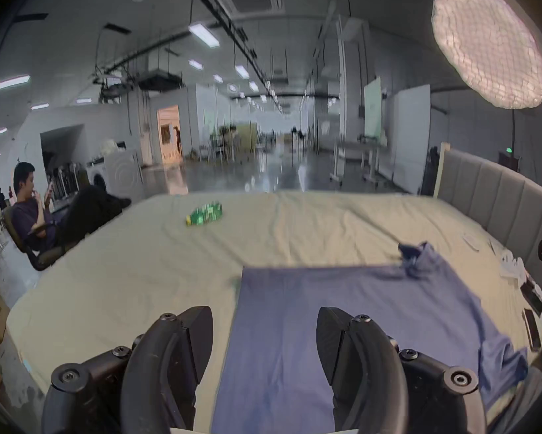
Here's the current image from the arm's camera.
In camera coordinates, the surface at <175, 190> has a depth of 3.3 metres.
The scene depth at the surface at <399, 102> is 2.6 metres.
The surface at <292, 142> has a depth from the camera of 6.7 metres.
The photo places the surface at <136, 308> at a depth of 0.3 metres.
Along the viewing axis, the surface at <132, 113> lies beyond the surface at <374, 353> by 5.1 metres.
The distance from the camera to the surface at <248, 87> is 6.3 metres.
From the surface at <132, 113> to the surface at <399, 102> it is 8.3 metres.
